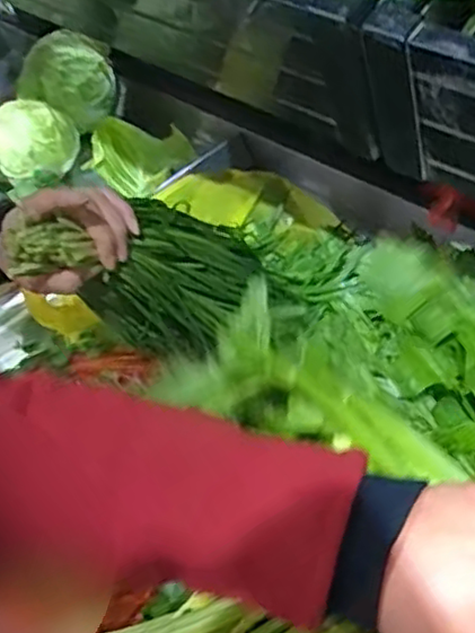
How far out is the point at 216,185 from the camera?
3.471 ft

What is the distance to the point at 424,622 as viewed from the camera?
0.242m

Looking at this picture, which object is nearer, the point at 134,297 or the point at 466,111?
the point at 466,111

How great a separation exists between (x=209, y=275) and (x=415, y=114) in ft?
0.820

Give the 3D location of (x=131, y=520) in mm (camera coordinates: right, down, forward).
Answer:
(-44, 84, 296)

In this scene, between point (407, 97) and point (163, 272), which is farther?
point (163, 272)

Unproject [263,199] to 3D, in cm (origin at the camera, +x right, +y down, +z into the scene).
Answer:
(3.6, -15.2, 98.6)

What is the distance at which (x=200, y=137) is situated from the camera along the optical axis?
1.471 m

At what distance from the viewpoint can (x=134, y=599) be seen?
0.627 metres

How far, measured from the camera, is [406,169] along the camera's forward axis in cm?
57.1

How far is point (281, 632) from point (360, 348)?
10.98 inches

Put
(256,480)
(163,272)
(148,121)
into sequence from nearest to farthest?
(256,480) → (163,272) → (148,121)

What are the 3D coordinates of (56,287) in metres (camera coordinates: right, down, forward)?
(-0.141, -0.021, 0.594)

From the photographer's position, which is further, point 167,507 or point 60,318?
point 60,318

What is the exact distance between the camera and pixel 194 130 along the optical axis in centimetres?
149.4

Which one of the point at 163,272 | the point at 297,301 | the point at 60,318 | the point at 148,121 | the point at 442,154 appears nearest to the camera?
the point at 442,154

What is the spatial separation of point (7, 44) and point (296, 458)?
1707 millimetres

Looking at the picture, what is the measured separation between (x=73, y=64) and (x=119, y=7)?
37.2cm

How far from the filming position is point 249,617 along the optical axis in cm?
57.2

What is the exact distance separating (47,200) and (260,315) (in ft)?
0.580

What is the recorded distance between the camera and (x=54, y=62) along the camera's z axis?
53.06 inches

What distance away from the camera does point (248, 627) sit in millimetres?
570

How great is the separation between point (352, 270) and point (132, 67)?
2.944 feet
